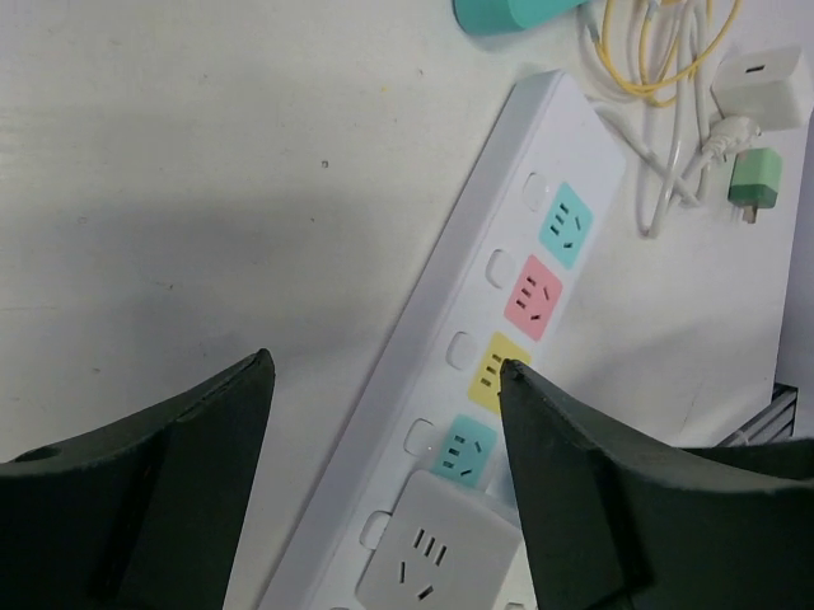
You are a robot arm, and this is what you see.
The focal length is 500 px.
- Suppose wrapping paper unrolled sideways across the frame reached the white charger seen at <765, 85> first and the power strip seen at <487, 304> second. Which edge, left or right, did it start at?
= right
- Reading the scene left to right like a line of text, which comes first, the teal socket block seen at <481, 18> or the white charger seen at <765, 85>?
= the teal socket block
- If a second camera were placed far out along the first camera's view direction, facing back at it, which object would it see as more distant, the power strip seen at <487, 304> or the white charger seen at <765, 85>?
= the power strip
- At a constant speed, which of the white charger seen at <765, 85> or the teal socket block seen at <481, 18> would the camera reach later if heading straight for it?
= the white charger
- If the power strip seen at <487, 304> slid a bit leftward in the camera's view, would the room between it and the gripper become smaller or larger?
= smaller
